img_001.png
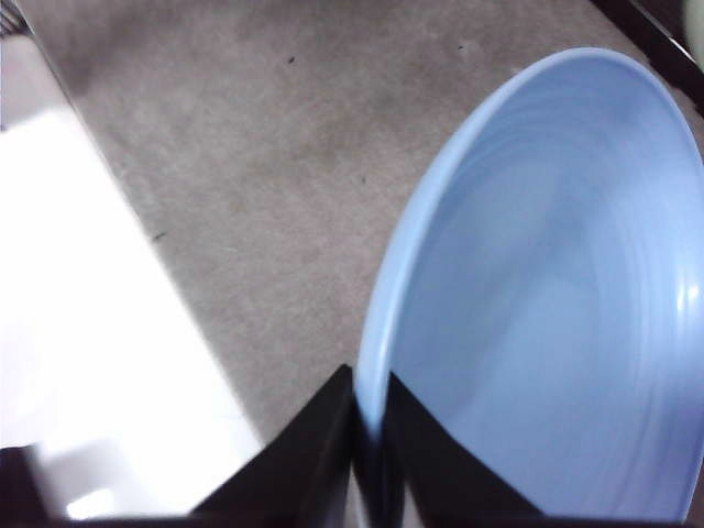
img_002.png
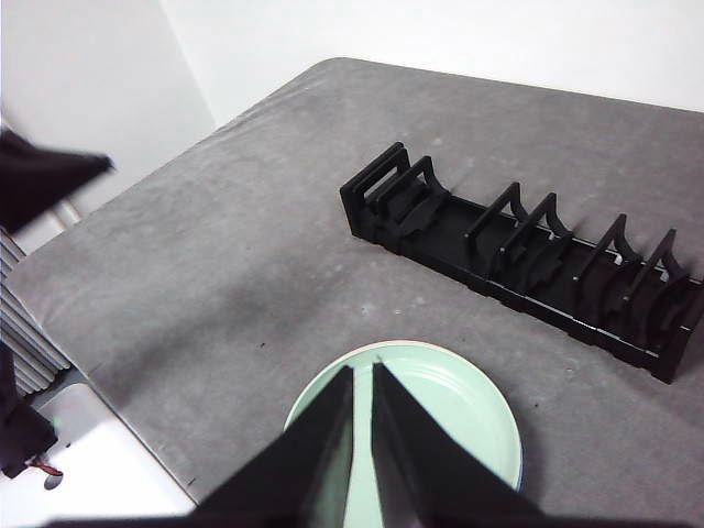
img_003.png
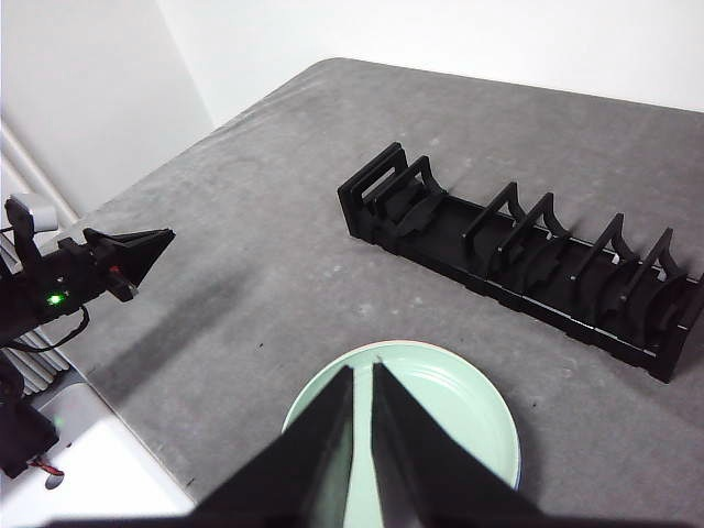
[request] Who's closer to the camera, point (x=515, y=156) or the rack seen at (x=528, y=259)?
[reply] The rack seen at (x=528, y=259) is closer.
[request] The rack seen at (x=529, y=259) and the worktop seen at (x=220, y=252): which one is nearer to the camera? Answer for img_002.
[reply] It looks like the rack is nearer.
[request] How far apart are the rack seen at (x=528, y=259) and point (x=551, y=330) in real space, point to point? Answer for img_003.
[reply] Somewhere around 0.085 m.
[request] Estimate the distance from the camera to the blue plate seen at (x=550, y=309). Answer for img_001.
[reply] I'd estimate 0.162 m.
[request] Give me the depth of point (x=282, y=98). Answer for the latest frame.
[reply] 1.020 m.
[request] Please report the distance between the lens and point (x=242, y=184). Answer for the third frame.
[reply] That's 0.824 m.
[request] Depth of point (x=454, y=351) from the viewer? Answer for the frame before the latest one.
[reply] It's 0.513 m away.
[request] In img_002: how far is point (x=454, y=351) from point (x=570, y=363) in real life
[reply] 0.110 m or so.
